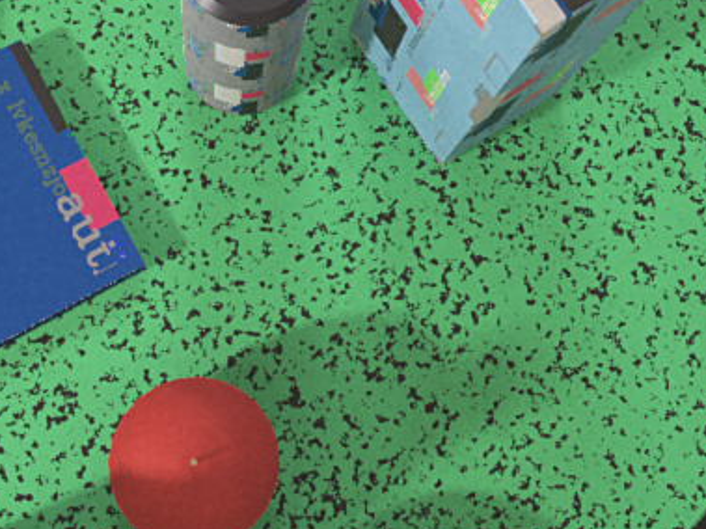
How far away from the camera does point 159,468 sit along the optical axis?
0.52 meters

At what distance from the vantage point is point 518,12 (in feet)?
1.42

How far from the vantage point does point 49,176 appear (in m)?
0.58

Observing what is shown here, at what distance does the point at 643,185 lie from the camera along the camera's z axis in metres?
0.62

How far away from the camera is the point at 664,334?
2.016 feet

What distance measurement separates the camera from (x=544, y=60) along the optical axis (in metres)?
0.49

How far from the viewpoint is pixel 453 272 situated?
23.93 inches

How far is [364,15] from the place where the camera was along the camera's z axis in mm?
585

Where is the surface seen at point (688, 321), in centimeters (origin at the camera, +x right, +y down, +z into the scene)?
(15.9, 2.7, 61.7)
